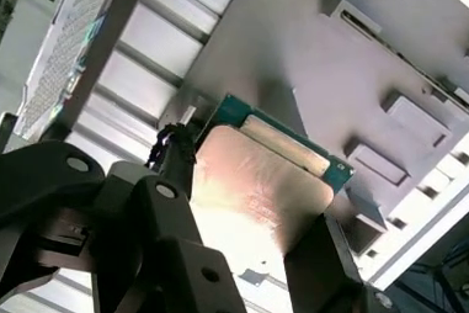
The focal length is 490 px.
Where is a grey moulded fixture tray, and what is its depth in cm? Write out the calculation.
Position in the image: (347, 44)
Opposite edges: (232, 3), (451, 150)
Size in pixels = √((451 − 232)² + (150 − 3)²) = 264 px
Physical size ≈ 21.6 cm
Depth = focal length × physical size / size in pixels = 490 × 21.6 / 264 = 40.1 cm
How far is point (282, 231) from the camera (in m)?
0.155
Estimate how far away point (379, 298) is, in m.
0.121
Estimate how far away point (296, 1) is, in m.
0.351
